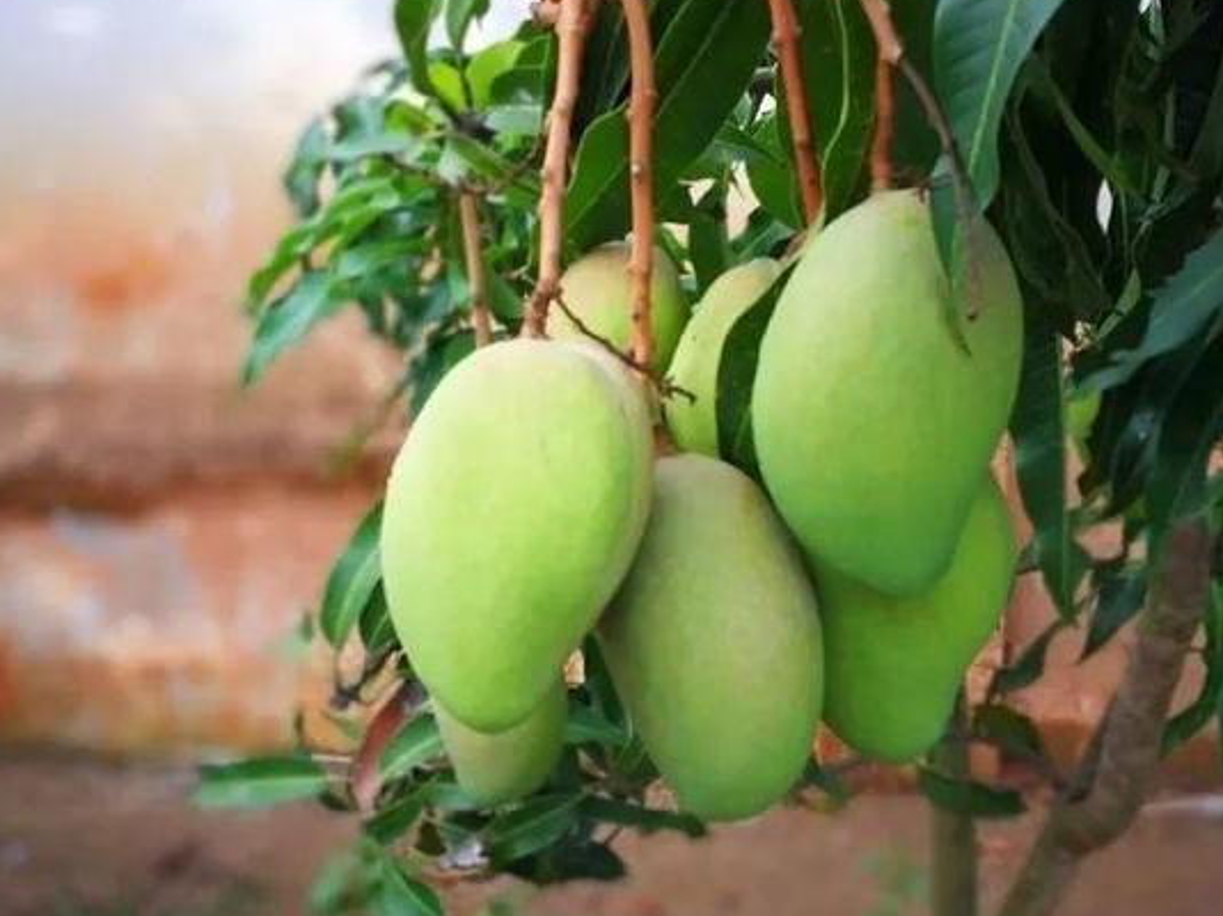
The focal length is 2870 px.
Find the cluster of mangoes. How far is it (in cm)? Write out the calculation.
Location: (717, 539)
Edges: (415, 672), (1020, 351)
Size in pixels = √((1020 − 415)² + (672 − 351)²) = 685 px
Actual size ≈ 23.6 cm
Distance from the camera = focal length × actual size ÷ size in pixels = 2870 × 23.6 ÷ 685 = 98.9 cm
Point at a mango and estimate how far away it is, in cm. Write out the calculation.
Location: (514, 523)
Edges: (459, 715), (564, 344)
Size in pixels = √((564 − 459)² + (715 − 344)²) = 386 px
Actual size ≈ 13.2 cm
Distance from the camera = focal length × actual size ÷ size in pixels = 2870 × 13.2 ÷ 386 = 98.1 cm
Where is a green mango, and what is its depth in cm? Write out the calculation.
Location: (885, 390)
Edges: (862, 582), (912, 193)
Size in pixels = √((912 − 862)² + (582 − 193)²) = 392 px
Actual size ≈ 13.5 cm
Distance from the camera = focal length × actual size ÷ size in pixels = 2870 × 13.5 ÷ 392 = 98.8 cm
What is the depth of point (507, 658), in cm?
98.6
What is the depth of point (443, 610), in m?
0.988
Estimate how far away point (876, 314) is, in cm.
98.3
